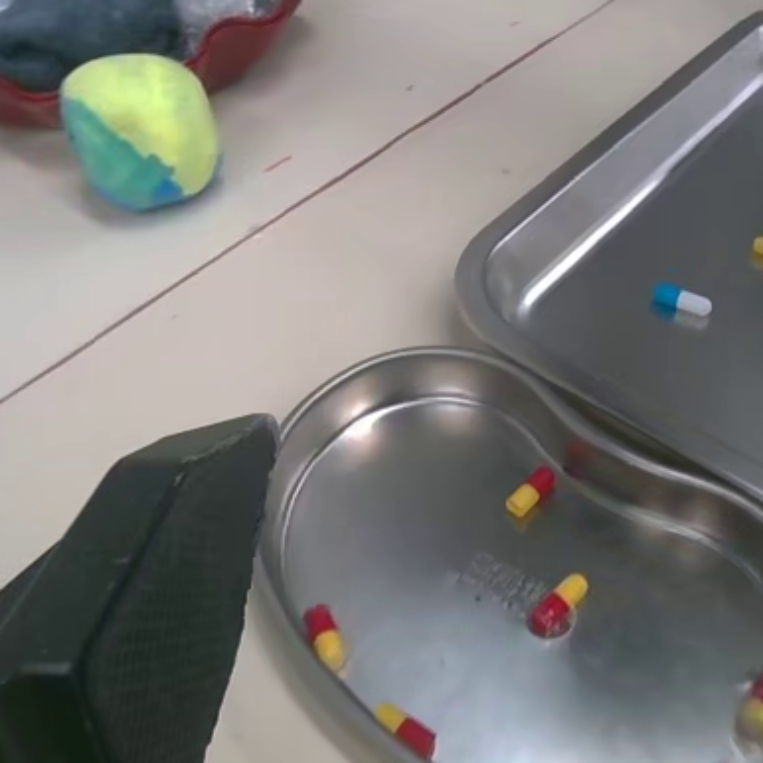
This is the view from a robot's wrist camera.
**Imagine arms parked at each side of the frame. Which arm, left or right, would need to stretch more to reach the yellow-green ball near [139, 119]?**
Right

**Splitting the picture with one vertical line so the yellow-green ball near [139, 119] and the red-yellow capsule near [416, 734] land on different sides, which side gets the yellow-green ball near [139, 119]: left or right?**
Left

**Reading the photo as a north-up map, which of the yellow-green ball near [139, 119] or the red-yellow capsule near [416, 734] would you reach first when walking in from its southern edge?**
The red-yellow capsule

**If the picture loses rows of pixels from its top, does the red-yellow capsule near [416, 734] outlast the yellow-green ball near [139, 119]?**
Yes

